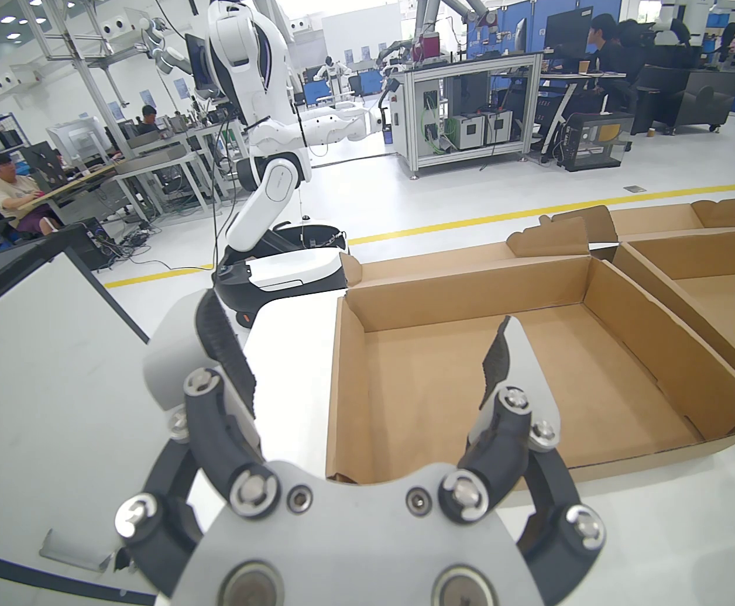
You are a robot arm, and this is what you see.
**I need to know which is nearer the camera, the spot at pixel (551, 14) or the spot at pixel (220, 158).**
spot at pixel (551, 14)

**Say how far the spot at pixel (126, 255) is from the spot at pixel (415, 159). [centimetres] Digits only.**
302

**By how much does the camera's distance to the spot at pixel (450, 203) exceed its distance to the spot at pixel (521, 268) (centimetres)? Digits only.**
191

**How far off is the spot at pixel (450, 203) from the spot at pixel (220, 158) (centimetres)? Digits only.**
275

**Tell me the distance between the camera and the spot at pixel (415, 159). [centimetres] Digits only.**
275

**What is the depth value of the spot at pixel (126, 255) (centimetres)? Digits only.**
260

